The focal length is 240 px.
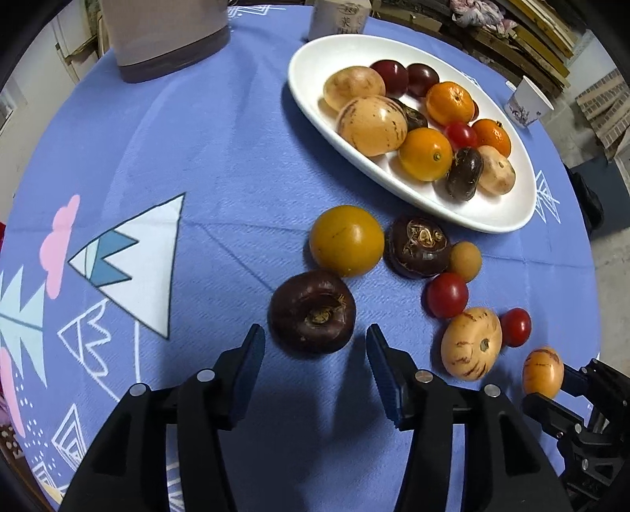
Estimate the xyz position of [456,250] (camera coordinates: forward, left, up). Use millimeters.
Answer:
(133, -87, 11)

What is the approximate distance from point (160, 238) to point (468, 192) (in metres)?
0.203

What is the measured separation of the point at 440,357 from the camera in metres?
0.134

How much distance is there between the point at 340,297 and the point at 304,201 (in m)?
0.067

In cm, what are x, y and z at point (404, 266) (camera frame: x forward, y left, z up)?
(13.0, -4.9, 0.1)

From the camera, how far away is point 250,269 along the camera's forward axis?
132 mm

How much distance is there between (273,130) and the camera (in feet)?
0.509

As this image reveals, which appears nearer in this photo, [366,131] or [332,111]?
[366,131]

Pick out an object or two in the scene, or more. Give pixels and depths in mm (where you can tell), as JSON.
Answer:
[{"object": "small tan longan-like fruit", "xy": [466, 256], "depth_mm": 129}, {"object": "red cherry tomato", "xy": [447, 295], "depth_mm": 124}, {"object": "yellow-orange fruit", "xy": [347, 240], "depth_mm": 108}, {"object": "dark brown water chestnut", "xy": [312, 311]}]

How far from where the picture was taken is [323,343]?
10.8 centimetres

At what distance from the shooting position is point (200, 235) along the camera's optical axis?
0.132m

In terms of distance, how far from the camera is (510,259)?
6.52 inches

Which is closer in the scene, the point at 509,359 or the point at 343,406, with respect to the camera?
the point at 343,406

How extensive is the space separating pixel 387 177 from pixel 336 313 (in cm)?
7.4

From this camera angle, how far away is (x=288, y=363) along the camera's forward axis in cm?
12.3

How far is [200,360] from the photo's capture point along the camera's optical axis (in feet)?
0.380

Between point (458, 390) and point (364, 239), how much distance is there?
0.252ft
